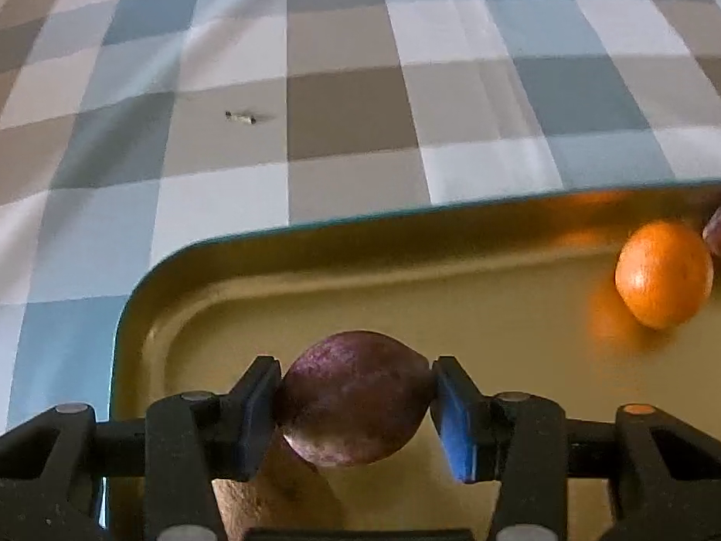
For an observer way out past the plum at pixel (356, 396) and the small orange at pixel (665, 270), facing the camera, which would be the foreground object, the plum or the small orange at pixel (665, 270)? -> the small orange
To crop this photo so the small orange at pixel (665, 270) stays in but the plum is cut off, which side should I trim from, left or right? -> left
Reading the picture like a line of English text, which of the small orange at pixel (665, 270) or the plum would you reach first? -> the plum
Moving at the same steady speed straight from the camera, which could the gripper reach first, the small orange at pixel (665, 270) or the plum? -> the plum
